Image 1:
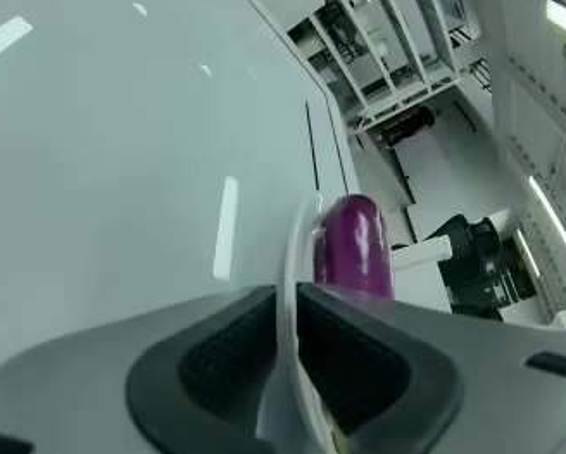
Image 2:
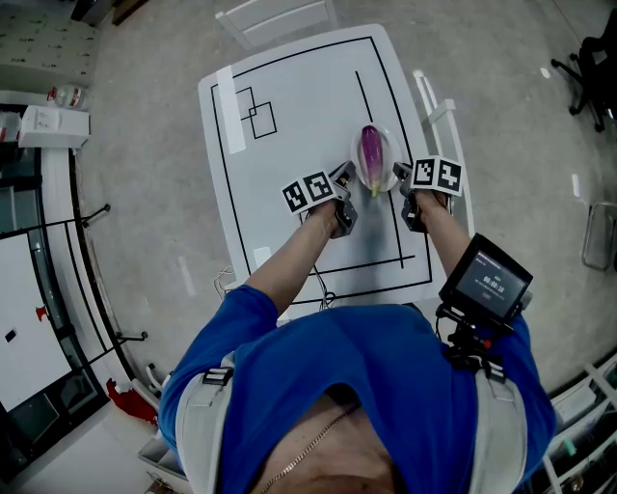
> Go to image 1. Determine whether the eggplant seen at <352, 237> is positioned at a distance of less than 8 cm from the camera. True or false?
False.
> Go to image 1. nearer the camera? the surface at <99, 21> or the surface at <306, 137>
surface at <99, 21>
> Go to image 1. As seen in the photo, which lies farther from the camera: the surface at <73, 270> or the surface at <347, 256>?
surface at <347, 256>
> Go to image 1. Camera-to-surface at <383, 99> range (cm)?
295.2
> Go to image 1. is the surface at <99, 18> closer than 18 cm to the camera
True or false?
True.
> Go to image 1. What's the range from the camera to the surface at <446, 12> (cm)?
183.4
